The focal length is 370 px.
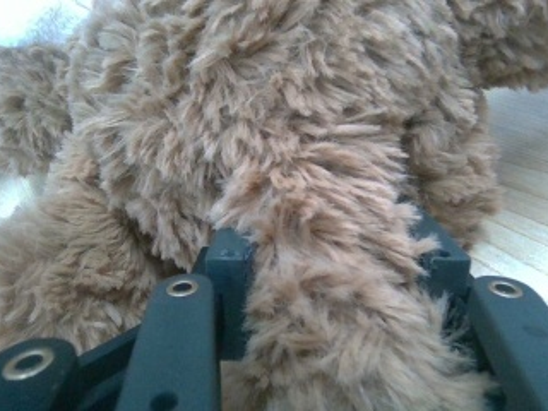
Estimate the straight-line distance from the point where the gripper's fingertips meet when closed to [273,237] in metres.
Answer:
0.041

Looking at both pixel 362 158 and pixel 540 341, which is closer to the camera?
pixel 540 341

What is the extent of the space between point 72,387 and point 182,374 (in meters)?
0.018

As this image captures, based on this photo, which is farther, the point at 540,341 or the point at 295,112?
the point at 295,112

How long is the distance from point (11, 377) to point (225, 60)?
0.067 m

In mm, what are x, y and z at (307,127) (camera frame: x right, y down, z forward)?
(7, -16, 78)

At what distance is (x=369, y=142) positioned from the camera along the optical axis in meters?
0.078

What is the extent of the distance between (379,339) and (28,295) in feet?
0.268

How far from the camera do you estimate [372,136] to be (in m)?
0.080

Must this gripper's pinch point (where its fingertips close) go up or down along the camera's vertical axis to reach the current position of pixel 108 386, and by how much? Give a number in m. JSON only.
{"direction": "down", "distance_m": 0.023}

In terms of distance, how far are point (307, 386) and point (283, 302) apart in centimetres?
1.5

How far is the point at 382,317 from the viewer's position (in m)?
0.066

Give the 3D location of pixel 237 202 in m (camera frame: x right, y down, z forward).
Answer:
(-0.008, -0.001, 0.078)

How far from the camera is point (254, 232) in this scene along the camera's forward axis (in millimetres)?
75

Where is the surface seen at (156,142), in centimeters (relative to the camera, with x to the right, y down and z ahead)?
(-2.8, -1.5, 8.9)

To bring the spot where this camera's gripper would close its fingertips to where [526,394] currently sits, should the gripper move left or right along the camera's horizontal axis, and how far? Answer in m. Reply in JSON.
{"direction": "right", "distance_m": 0.020}

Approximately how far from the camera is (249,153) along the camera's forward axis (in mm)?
79

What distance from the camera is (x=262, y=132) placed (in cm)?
7.9

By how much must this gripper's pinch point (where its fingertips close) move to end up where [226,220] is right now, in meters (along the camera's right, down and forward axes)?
(-0.023, -0.003, -0.032)

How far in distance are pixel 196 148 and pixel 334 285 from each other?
43mm

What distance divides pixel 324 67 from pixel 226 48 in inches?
0.85

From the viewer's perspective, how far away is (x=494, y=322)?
60 mm

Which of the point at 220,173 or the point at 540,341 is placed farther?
the point at 220,173

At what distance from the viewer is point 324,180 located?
75mm

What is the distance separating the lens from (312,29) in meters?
0.078
